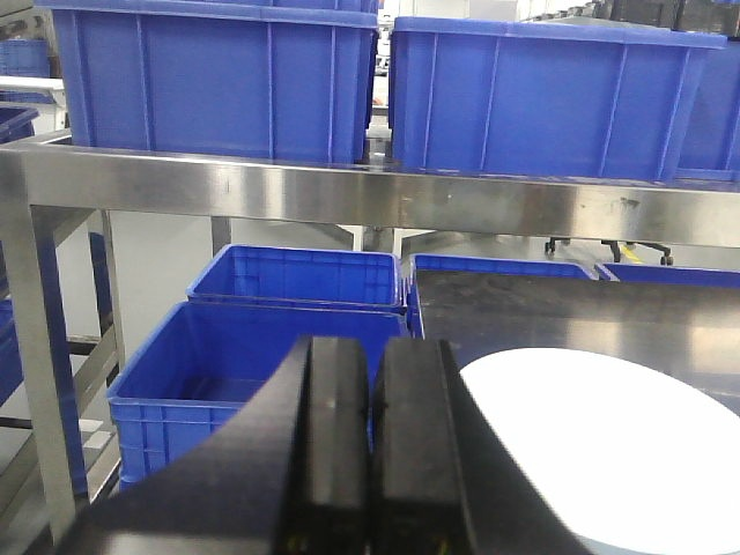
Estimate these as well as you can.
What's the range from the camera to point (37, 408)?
roughly 73.5 centimetres
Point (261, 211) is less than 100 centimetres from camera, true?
yes
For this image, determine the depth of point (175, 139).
roughly 62.3 centimetres
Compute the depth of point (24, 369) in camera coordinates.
roughly 70.9 centimetres
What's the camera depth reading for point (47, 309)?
roughly 67.9 centimetres
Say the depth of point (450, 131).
roughly 63.4 centimetres
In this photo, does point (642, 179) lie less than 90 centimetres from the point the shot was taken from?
yes
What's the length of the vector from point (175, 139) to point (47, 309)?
roughly 25.8 centimetres
